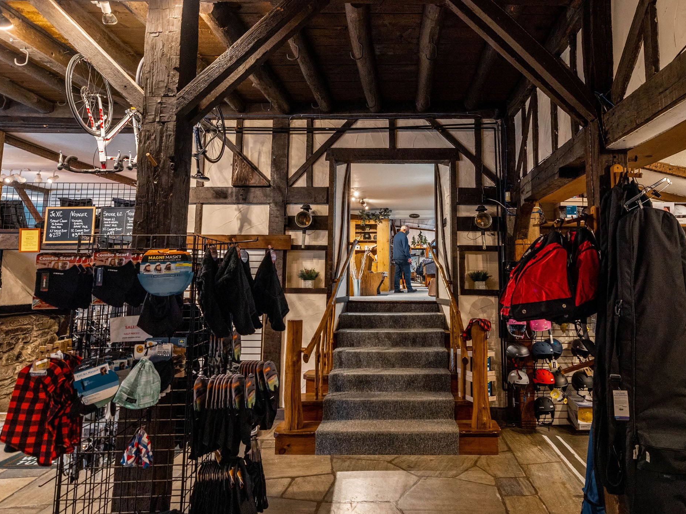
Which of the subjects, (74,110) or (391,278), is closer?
(74,110)

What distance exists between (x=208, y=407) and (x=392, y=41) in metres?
3.94

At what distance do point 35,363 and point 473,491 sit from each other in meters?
3.32

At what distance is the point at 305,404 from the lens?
4.31 metres

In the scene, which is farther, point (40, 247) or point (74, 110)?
point (40, 247)

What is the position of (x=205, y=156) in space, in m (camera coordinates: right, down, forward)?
(-1.55, -1.17, 4.72)

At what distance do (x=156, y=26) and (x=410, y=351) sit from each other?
159 inches

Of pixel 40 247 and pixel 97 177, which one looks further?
pixel 97 177

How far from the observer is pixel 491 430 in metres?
3.68

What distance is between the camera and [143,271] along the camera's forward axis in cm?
226

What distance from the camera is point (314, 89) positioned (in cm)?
501

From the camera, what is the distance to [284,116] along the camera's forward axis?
5.82 metres

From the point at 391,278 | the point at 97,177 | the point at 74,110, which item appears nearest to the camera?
the point at 74,110

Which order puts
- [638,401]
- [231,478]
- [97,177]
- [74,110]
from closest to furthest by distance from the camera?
1. [638,401]
2. [231,478]
3. [74,110]
4. [97,177]

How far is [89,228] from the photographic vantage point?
6010mm

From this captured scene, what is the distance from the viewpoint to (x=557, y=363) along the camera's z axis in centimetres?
507

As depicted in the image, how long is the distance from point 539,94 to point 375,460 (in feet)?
14.4

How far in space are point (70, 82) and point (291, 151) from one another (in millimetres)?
2837

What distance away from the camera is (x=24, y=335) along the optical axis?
21.4 feet

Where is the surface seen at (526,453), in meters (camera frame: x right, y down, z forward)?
(2.05, 2.18, 4.04)

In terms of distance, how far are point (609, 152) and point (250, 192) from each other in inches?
183

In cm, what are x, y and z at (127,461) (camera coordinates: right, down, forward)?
(-112, 108, 219)

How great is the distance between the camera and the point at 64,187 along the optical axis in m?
10.2
